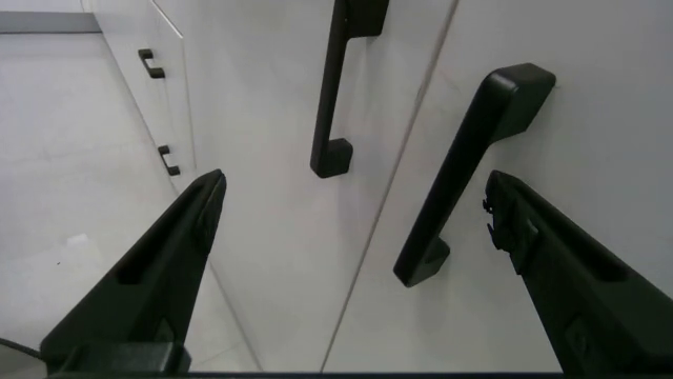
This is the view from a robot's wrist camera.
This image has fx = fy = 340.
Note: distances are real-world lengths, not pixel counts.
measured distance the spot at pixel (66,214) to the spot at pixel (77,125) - 401 mm.
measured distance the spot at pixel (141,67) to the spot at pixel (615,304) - 961 mm.
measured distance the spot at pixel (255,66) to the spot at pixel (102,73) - 1441 mm.
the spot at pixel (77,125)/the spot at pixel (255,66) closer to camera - The spot at pixel (255,66).
